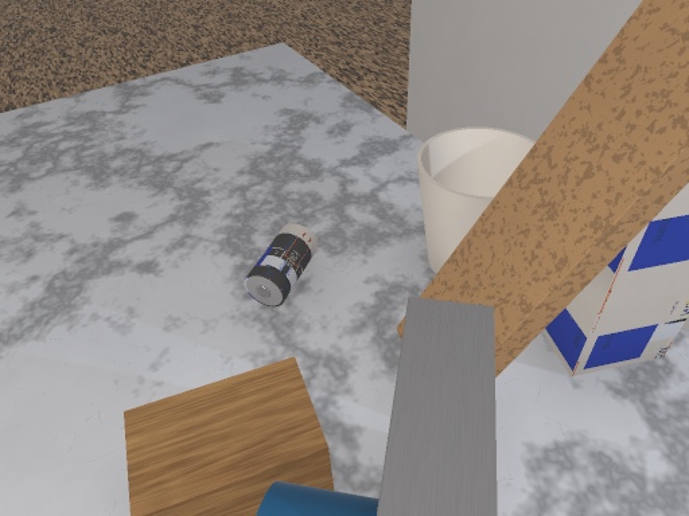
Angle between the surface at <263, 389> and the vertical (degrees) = 90
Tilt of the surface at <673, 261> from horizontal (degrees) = 90
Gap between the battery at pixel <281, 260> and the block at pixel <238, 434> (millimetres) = 87
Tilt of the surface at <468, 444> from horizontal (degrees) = 0
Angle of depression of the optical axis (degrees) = 43
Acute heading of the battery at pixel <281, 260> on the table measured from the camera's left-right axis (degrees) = 68
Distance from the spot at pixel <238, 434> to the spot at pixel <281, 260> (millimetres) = 155
